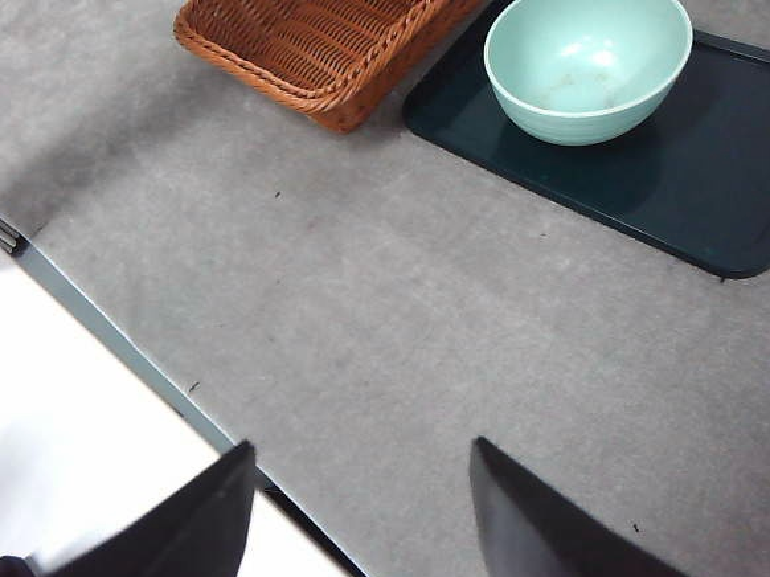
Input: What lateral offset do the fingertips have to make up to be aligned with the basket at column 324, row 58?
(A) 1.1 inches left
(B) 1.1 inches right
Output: (A)
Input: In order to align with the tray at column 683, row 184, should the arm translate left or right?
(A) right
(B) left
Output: (A)
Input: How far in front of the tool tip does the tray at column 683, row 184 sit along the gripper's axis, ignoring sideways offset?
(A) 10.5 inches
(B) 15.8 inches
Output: (A)
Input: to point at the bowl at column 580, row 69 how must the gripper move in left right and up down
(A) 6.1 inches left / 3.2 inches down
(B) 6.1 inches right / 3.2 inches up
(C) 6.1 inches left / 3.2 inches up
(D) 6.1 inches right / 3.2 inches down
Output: (B)
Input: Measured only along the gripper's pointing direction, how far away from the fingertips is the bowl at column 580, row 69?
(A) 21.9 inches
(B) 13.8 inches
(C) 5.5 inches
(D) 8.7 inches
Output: (B)
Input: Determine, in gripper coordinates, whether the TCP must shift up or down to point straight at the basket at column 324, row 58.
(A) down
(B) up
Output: (B)
